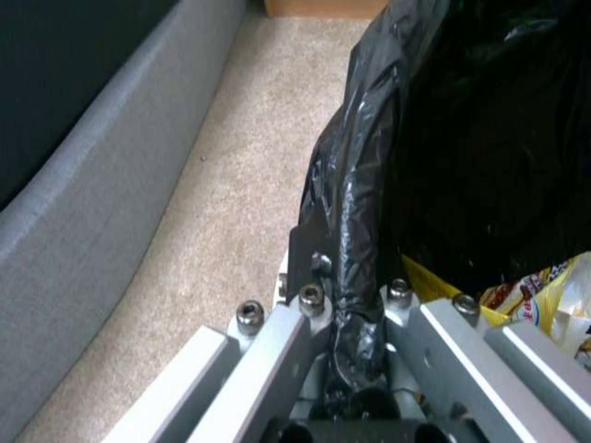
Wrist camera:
**How far does the surface at (241, 226) sit from the surface at (133, 156)? Answer in mm. A rough figure will do. Answer in JSON.**
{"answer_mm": 191}

**How far away does the surface at (80, 420) sit from the point where this was shot? Answer in mm. A rough figure will do. Answer in JSON.**
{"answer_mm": 413}

**Let me know the depth of the surface at (241, 226). Answer in mm. A rough figure will do. Answer in JSON.**
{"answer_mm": 522}

**What's the depth to the surface at (113, 181)? Answer in mm. A rough figure will do. Answer in JSON.**
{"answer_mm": 449}

**Estimate the camera's range to the surface at (242, 261). Answer in mm. A rough figure will do. Answer in JSON.**
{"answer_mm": 487}

**Tell me the distance between the camera and the surface at (133, 156). Answer in mm. A rough figure will do. Answer in JSON.**
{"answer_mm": 480}

**Say which is more distant from the camera: the surface at (225, 171) or the surface at (63, 365). Answer in JSON.**
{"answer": "surface at (225, 171)"}

**Estimate how far the surface at (113, 181) lies from the surface at (63, 365) in the physical scene. Answer in mm. A rough figure will do. Answer in JSON.**
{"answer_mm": 216}

